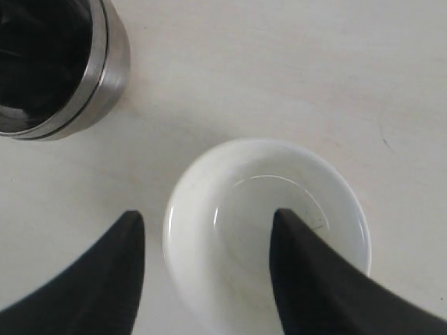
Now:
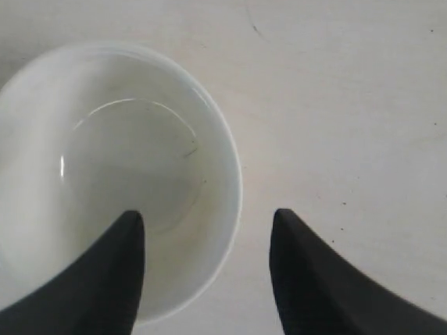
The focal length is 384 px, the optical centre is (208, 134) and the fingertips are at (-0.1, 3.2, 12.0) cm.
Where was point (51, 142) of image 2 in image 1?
[213, 196]
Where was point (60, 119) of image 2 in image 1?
[224, 181]
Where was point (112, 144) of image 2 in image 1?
[256, 206]
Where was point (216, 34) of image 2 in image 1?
[350, 139]
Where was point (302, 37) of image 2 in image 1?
[423, 155]
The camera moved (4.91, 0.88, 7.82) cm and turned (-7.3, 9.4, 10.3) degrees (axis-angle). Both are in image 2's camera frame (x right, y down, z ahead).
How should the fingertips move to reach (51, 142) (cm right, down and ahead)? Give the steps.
Same point in image 1: (213, 196)
Lens distortion: small
Without the rotation = (213, 196) rotated by (7.3, -9.4, -10.3) degrees = (157, 151)
Parallax in x = 157 - 51 = 106 px
Pixels from centre = 157 - 208 = -51 px
Depth = (focal length × move right - pixels from centre × move ahead) / parallax = (384 × 4.91 - (-51) × 7.82) / 106 = (1885.44 - (-398.82)) / 106 = 2284.26 / 106 = 21.5 cm
Right of the camera = (x - centre x) × depth / focal length = (51 - 208) × 21.5 / 384 = -8.8 cm
Down from the camera = (y - centre y) × depth / focal length = (142 - 134) × 21.5 / 384 = 0.4 cm
Offset = (right, down, depth) - fingertips = (-8.8, 0.4, 21.5) - (-0.1, 3.2, 12.0) = (-8.7, -2.8, 9.5) cm
Would the fingertips close on that exact spot? no
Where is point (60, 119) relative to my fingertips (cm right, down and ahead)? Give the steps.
Same point in image 1: (224, 181)
Lens distortion: small
Without the rotation = (224, 181) rotated by (7.3, -9.4, -10.3) degrees = (165, 134)
Parallax in x = 165 - 60 = 105 px
Pixels from centre = 165 - 208 = -43 px
Depth = (focal length × move right - pixels from centre × move ahead) / parallax = (384 × 4.91 - (-43) × 7.82) / 105 = (1885.44 - (-336.26)) / 105 = 2221.7 / 105 = 21.2 cm
Right of the camera = (x - centre x) × depth / focal length = (60 - 208) × 21.2 / 384 = -8.2 cm
Down from the camera = (y - centre y) × depth / focal length = (119 - 134) × 21.2 / 384 = -0.8 cm
Offset = (right, down, depth) - fingertips = (-8.2, -0.8, 21.2) - (-0.1, 3.2, 12.0) = (-8.1, -4.0, 9.2) cm
Would the fingertips close on that exact spot? no
